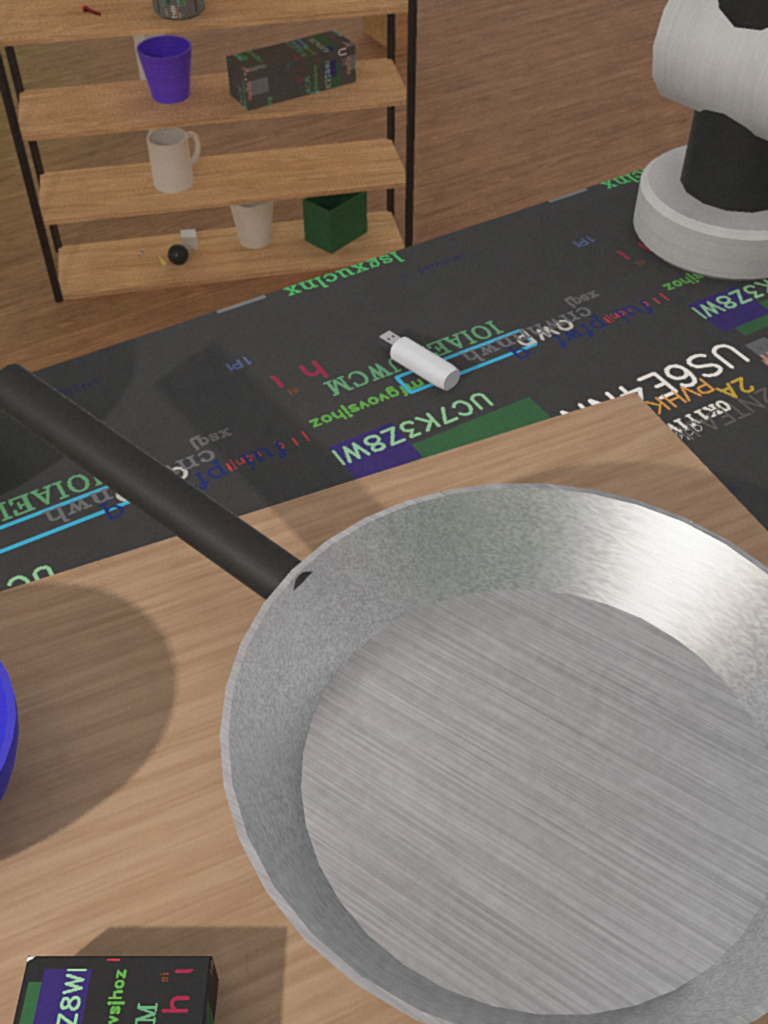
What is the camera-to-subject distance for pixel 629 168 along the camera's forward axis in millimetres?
2358

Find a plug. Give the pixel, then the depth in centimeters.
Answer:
(420, 360), 60.2 centimeters

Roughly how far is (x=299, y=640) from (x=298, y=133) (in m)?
2.217

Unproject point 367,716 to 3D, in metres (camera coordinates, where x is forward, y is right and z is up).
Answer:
(0.451, -0.007, -0.084)

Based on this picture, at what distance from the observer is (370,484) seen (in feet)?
1.806

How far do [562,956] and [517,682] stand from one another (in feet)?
0.378

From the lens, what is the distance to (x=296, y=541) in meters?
0.524

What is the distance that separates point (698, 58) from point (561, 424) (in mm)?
224

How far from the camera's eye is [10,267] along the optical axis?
2.100 m

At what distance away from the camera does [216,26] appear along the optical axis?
1735 millimetres

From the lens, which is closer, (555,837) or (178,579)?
(555,837)

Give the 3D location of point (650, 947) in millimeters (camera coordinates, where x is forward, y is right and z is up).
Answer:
(384, 93, -152)

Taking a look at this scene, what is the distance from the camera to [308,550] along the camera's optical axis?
0.520 m

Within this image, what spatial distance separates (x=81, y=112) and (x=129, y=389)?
1.438m

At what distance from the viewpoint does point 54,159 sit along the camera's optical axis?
238.9 centimetres

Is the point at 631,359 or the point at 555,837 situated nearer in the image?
the point at 555,837

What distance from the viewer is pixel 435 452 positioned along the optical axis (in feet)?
1.862

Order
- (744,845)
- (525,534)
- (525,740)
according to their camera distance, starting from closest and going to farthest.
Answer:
(744,845), (525,740), (525,534)
